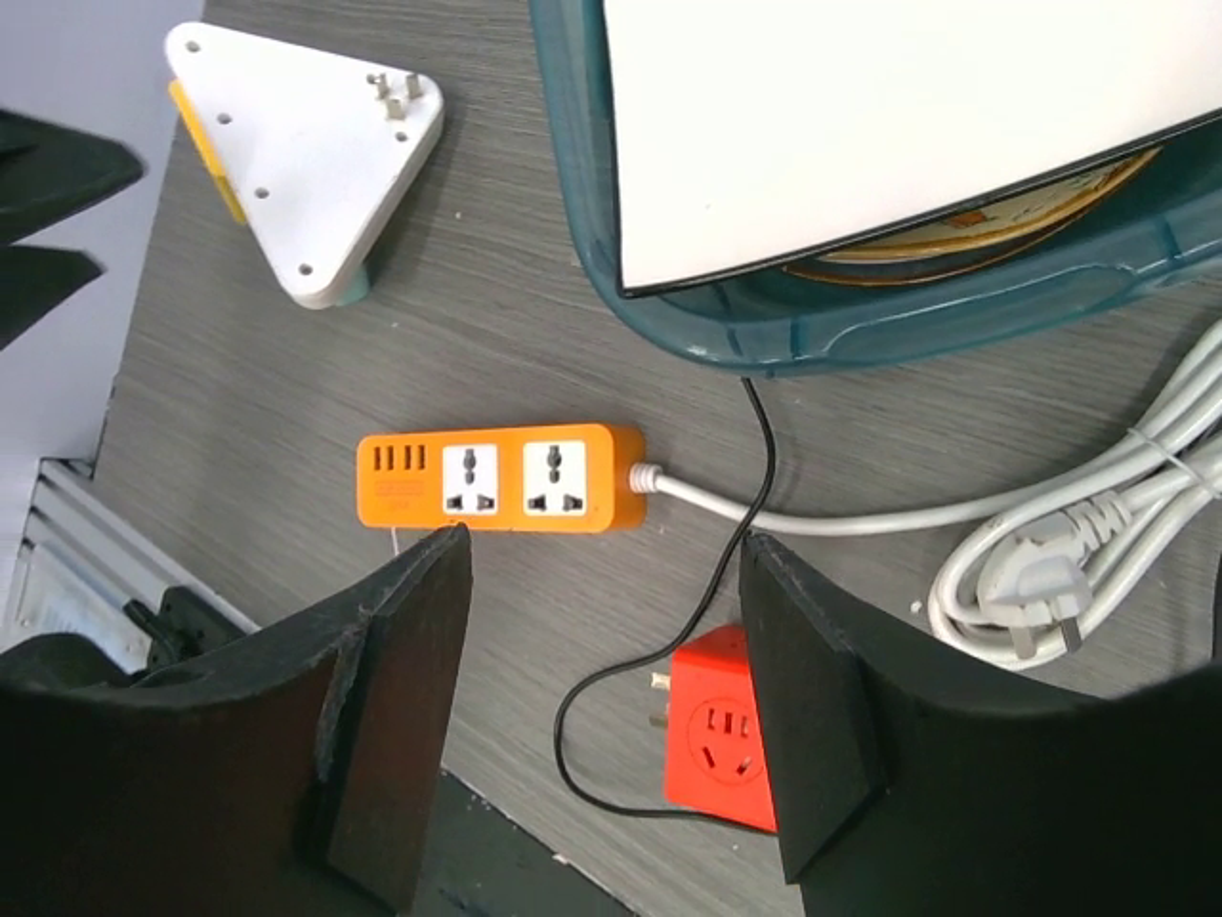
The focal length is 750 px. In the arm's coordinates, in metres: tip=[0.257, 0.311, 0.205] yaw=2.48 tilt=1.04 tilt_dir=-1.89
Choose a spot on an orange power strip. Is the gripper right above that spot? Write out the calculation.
Orange power strip: at (510, 478)
Going straight down, the gripper lands at: (824, 531)
Gap right in the image: about -0.141 m
Gap up in the image: about 0.023 m
Image right, in the arm's axes = (cos(yaw), sin(yaw)) = (cos(2.48), sin(2.48)) = (-0.789, 0.614)
Image up, in the arm's axes = (-sin(yaw), cos(yaw)) = (-0.614, -0.789)
Move = gap right * image right + gap up * image up = -0.141 * (-0.789, 0.614) + 0.023 * (-0.614, -0.789) = (0.097, -0.105) m
New position = tip + move = (0.257, 0.311) + (0.097, -0.105) = (0.354, 0.206) m
Length of the move = sqrt(0.097^2 + (-0.105)^2) = 0.143 m
Lined up (within 0.02 m)? 0.143 >= 0.02, so no
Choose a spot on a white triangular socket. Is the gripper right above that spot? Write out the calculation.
White triangular socket: at (319, 134)
Going straight down, the gripper lands at: (824, 531)
Gap right in the image: about -0.234 m
Gap up in the image: about 0.197 m
Image right, in the arm's axes = (cos(yaw), sin(yaw)) = (cos(2.48), sin(2.48)) = (-0.789, 0.614)
Image up, in the arm's axes = (-sin(yaw), cos(yaw)) = (-0.614, -0.789)
Move = gap right * image right + gap up * image up = -0.234 * (-0.789, 0.614) + 0.197 * (-0.614, -0.789) = (0.064, -0.299) m
New position = tip + move = (0.257, 0.311) + (0.064, -0.299) = (0.321, 0.012) m
Length of the move = sqrt(0.064^2 + (-0.299)^2) = 0.306 m
Lined up (within 0.02 m)? 0.306 >= 0.02, so no
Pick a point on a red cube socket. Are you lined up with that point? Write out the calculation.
Red cube socket: at (715, 746)
Going straight down, the gripper lands at: (824, 531)
Gap right in the image: about -0.030 m
Gap up in the image: about -0.078 m
Image right, in the arm's axes = (cos(yaw), sin(yaw)) = (cos(2.48), sin(2.48)) = (-0.789, 0.614)
Image up, in the arm's axes = (-sin(yaw), cos(yaw)) = (-0.614, -0.789)
Move = gap right * image right + gap up * image up = -0.030 * (-0.789, 0.614) + (-0.078) * (-0.614, -0.789) = (0.072, 0.043) m
New position = tip + move = (0.257, 0.311) + (0.072, 0.043) = (0.329, 0.354) m
Length of the move = sqrt(0.072^2 + 0.043^2) = 0.084 m
Lined up (within 0.02 m)? 0.084 >= 0.02, so no
